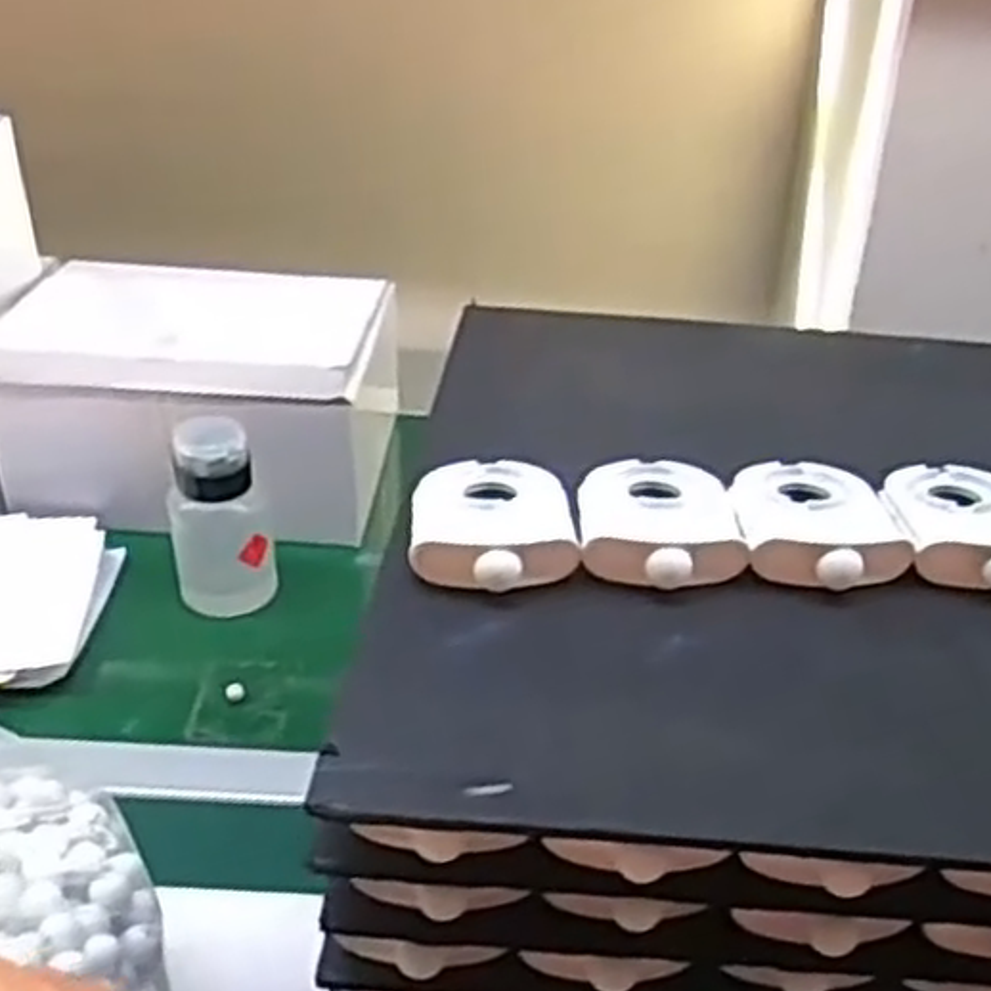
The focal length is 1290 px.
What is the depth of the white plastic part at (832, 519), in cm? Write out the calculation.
Edges: (739, 530), (902, 532)
Physical size ~ 6.1 cm
Size in the image = sqrt((902 - 739)**2 + (532 - 530)**2) = 163 px
Depth = focal length * physical size / size in the image = 1290 * 6.1 / 163 = 48.3 cm
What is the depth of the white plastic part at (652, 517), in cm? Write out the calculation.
Edges: (580, 543), (745, 543)
Physical size ~ 6.2 cm
Size in the image = 745 - 580 = 165 px
Depth = focal length * physical size / size in the image = 1290 * 6.2 / 165 = 48.5 cm
